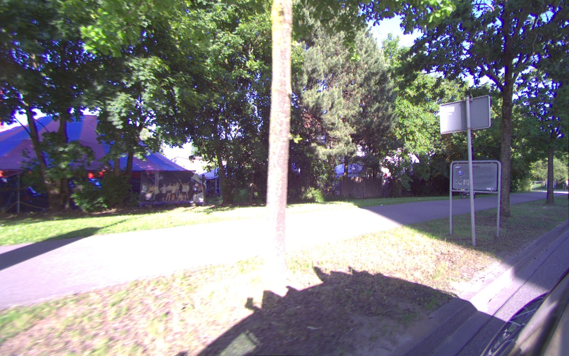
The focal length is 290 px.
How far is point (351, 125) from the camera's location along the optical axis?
20.5 m

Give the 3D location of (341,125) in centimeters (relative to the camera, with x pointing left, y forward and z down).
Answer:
(-393, 1909, -304)

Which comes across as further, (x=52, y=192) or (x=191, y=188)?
(x=191, y=188)

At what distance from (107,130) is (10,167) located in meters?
10.1

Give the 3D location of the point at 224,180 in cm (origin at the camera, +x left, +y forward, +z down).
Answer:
(314, 1645, 33)

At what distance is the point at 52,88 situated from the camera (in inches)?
323

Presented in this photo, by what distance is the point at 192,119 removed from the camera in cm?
1424

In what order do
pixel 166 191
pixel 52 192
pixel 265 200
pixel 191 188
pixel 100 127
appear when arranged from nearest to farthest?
pixel 100 127
pixel 52 192
pixel 166 191
pixel 191 188
pixel 265 200

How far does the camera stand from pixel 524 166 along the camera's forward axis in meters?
32.4

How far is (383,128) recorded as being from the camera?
2045 centimetres

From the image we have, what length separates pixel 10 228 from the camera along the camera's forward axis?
21.2 feet

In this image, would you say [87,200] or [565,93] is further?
[565,93]

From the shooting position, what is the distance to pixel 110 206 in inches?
550

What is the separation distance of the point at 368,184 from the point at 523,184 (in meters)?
29.3

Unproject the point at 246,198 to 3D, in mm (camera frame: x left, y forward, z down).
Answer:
(2294, 19795, 1544)

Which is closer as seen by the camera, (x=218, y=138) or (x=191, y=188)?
(x=191, y=188)

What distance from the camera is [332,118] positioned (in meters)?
15.2

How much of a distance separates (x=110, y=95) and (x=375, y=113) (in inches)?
644

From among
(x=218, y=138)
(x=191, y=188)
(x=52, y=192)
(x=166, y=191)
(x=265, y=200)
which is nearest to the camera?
(x=52, y=192)

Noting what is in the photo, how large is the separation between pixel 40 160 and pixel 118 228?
8257 mm

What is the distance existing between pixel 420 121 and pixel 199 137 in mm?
18358

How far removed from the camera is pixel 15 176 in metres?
15.0

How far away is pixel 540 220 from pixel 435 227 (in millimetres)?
3602
